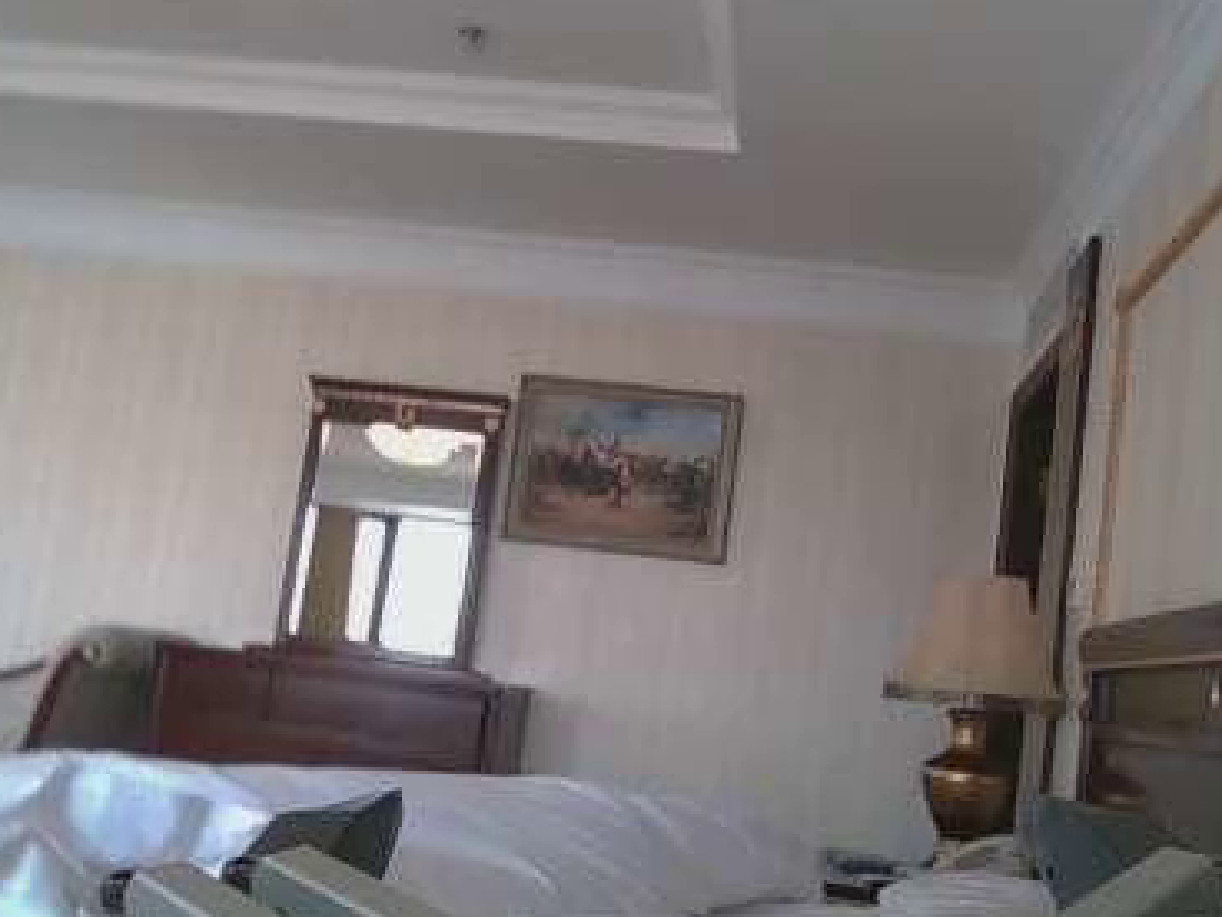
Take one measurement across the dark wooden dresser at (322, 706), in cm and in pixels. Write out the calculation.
Actual size ≈ 114.7 cm
Edge pixels: (154, 700), (522, 715)
Size in the image = √((522 − 154)² + (715 − 700)²) = 368 px
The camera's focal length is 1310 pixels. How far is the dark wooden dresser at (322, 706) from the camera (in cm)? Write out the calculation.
Distance = focal length × actual size ÷ size in the image = 1310 × 114.7 ÷ 368 = 408.3 cm
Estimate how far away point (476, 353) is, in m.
4.561
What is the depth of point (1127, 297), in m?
2.863
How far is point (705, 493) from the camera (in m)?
4.426
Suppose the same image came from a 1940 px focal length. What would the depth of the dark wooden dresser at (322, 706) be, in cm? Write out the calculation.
Distance = focal length × actual size ÷ size in the image = 1940 × 114.7 ÷ 368 = 604.7 cm
